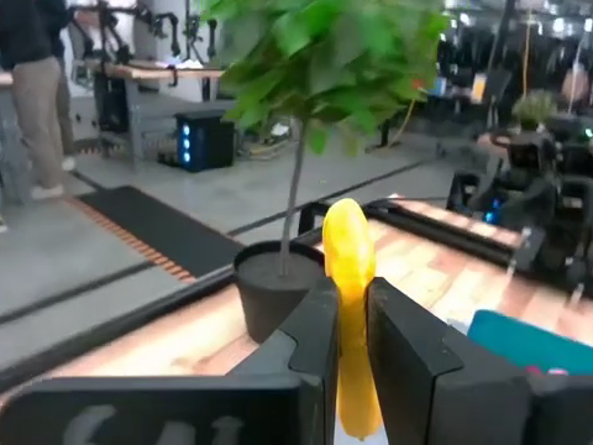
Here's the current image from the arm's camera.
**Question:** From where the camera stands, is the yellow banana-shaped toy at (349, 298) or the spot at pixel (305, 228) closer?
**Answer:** yellow banana-shaped toy at (349, 298)

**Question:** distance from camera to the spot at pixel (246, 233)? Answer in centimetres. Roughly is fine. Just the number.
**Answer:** 255

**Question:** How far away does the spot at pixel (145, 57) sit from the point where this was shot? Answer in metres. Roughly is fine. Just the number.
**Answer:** 3.23

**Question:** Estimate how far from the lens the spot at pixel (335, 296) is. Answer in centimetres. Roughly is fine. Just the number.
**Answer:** 9

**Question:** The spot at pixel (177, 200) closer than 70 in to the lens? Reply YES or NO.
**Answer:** NO

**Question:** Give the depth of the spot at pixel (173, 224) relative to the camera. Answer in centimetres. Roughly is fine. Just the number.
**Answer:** 257

